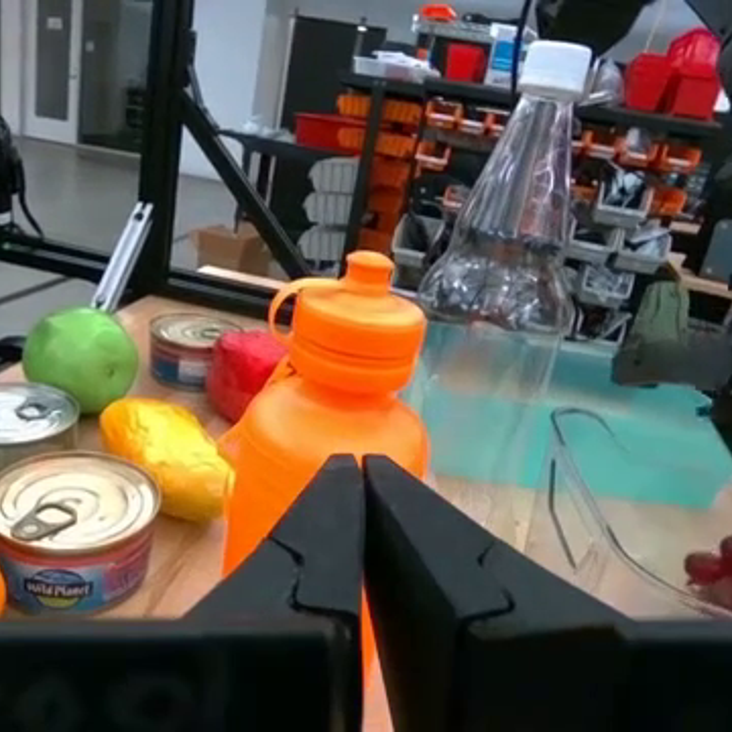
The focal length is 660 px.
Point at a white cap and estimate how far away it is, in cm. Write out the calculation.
Position in the image: (558, 62)
Edges: (523, 64), (585, 74)
Size in pixels = √((585 - 523)² + (74 - 64)²) = 63 px
True size ≈ 3.0 cm
Depth = focal length × true size / size in pixels = 660 × 3.0 / 63 = 31.4 cm
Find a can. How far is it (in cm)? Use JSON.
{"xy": [74, 501], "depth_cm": 33.2}
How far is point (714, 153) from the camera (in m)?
1.915
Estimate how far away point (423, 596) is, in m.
0.069
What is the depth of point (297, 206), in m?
3.434
